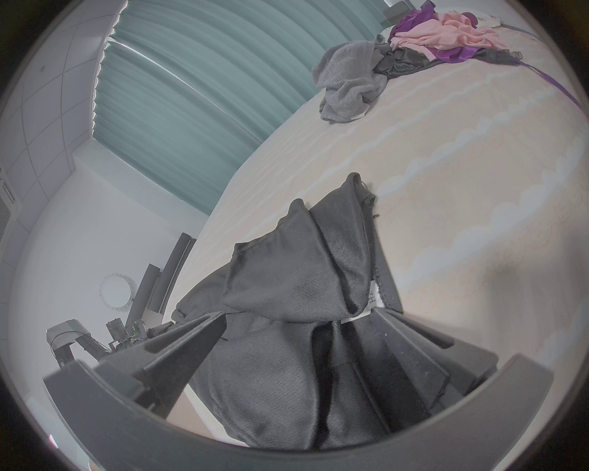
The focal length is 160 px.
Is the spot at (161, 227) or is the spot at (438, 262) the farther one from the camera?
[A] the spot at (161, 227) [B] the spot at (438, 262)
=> A
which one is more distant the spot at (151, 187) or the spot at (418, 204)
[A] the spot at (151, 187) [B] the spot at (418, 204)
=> A
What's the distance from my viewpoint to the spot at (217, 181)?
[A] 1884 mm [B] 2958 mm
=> A
